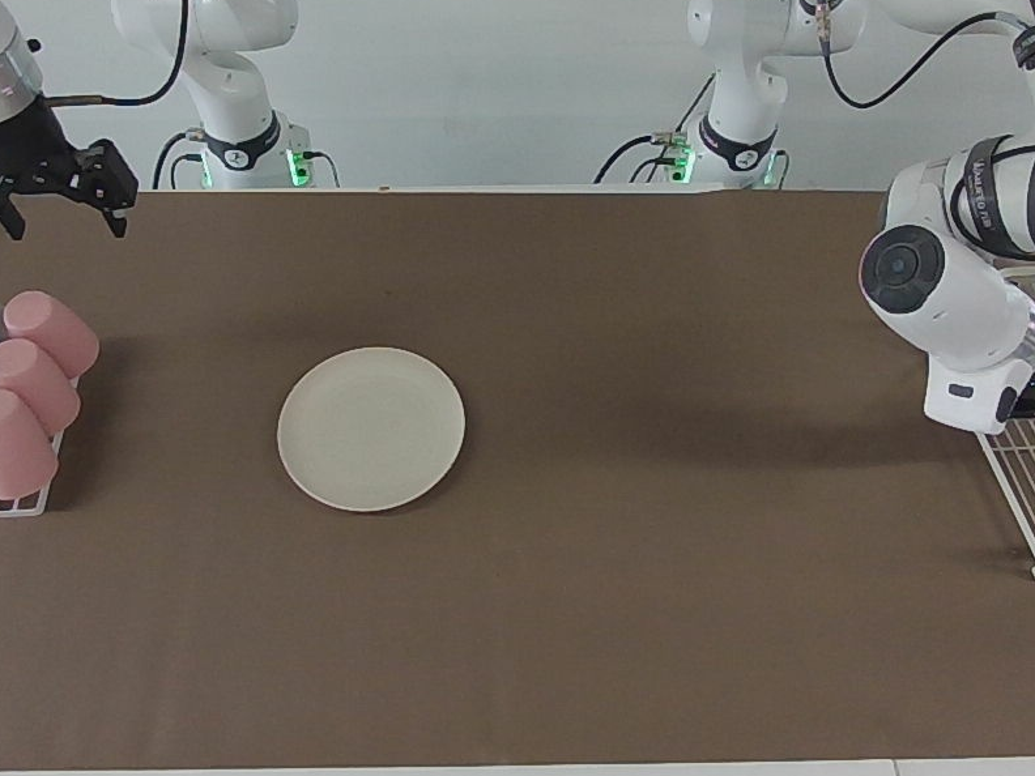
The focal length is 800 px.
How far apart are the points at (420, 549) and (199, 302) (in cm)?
47.7
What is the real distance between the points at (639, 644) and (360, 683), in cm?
29.7
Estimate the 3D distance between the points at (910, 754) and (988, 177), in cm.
56.1
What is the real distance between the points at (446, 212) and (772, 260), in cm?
48.9
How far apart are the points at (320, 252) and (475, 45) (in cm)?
80.9
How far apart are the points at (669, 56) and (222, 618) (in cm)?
148.0
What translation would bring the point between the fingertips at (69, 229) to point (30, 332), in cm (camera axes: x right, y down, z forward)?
-12.0, 9.4, 14.5
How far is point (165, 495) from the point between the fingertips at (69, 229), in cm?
34.6
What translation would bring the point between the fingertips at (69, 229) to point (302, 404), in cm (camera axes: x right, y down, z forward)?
15.6, 18.2, 25.4
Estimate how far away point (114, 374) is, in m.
1.04
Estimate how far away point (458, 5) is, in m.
1.67
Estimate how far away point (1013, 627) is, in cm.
87.4
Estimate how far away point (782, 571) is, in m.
0.90
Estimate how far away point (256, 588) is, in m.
0.88
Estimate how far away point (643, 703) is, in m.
0.82
